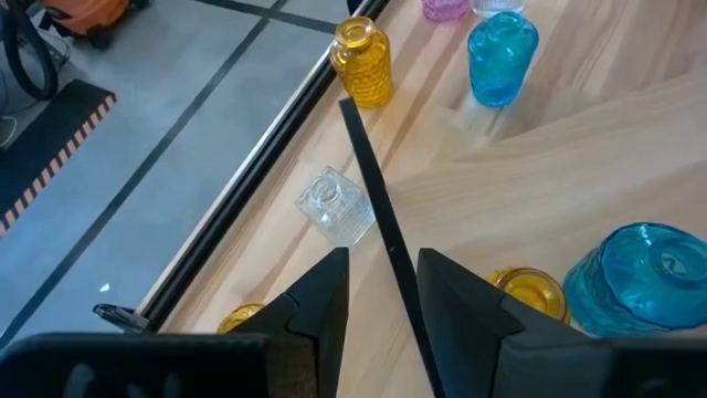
What is the direct line distance between point (227, 135) and point (601, 331)? Use cm.
=> 169.7
Check: point (227, 135) nearer than 340 centimetres to camera? (yes/no)
=> yes
Checking: how far is point (601, 331) from my camera right now? Use cm.
=> 25.6
Which is closer to the camera if you compare point (234, 219) and point (531, 135)?
=> point (531, 135)
How far away does point (150, 90) sit from the point where this was shot? Use cm.
=> 200.2
If I'm looking through this camera, how far away is point (44, 198)? Use cm.
=> 181.1
